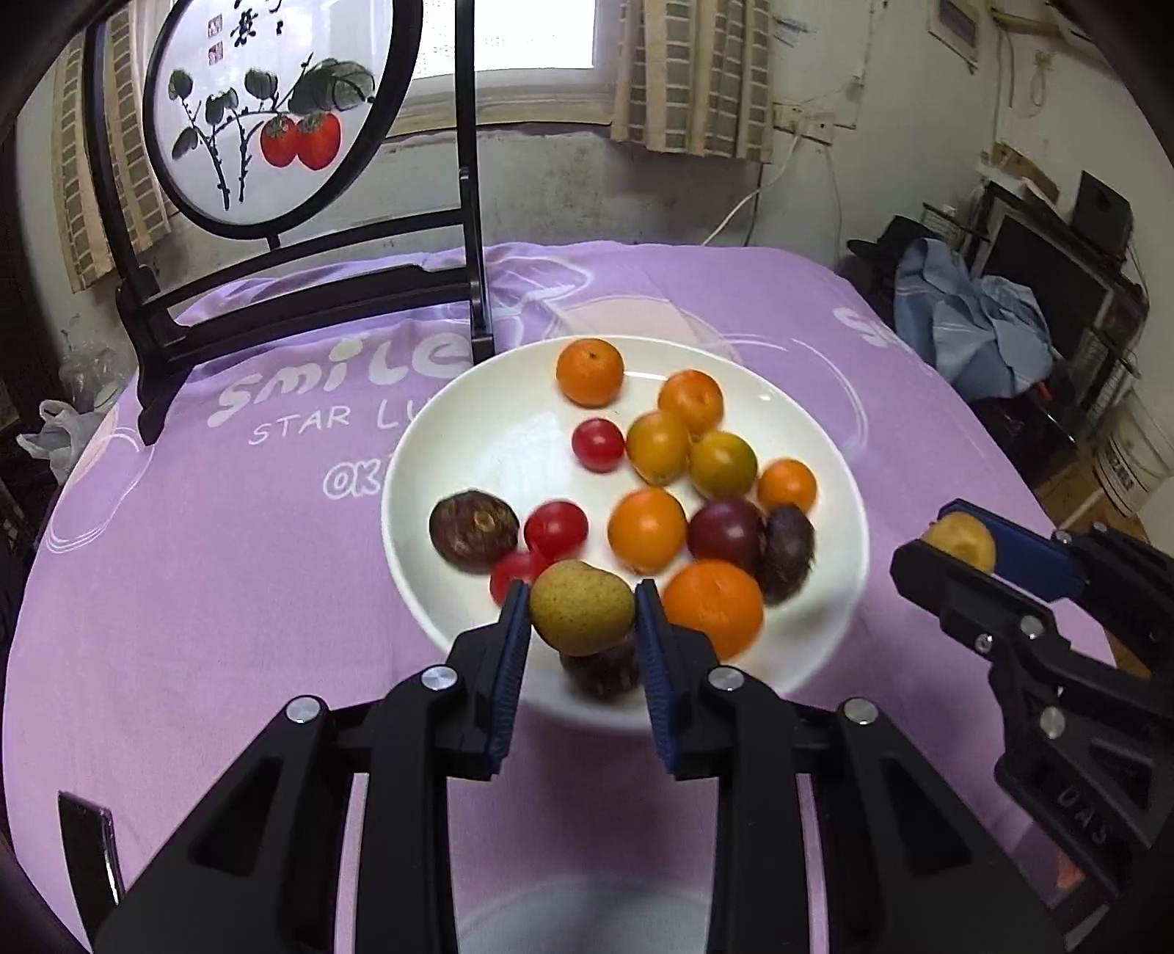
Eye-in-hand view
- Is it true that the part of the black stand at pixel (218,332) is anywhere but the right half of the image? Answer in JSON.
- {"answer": "yes"}
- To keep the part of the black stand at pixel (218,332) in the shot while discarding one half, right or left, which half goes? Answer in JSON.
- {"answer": "right"}
